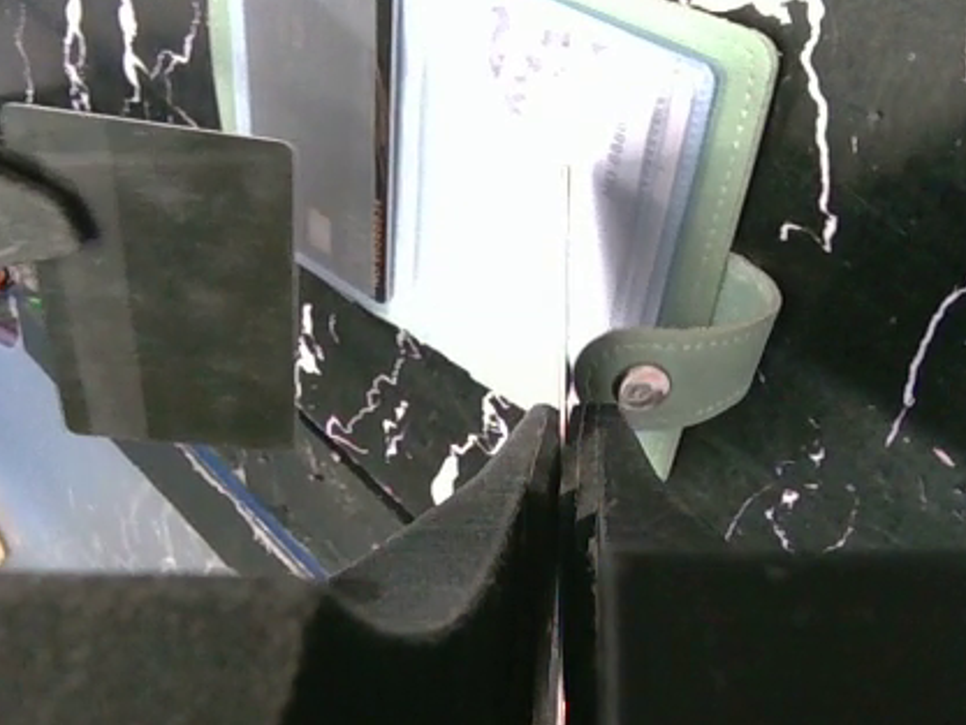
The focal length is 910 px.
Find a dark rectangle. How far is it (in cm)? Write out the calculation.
Location: (170, 318)
Opposite edges: (38, 275), (295, 275)
Apparent size = 295 - 38 = 257 px
True size ≈ 5.2 cm
Depth = focal length × true size / apparent size = 910 × 5.2 / 257 = 18.4 cm
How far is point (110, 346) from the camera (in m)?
0.201
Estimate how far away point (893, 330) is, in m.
0.161
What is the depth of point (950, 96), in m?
0.141
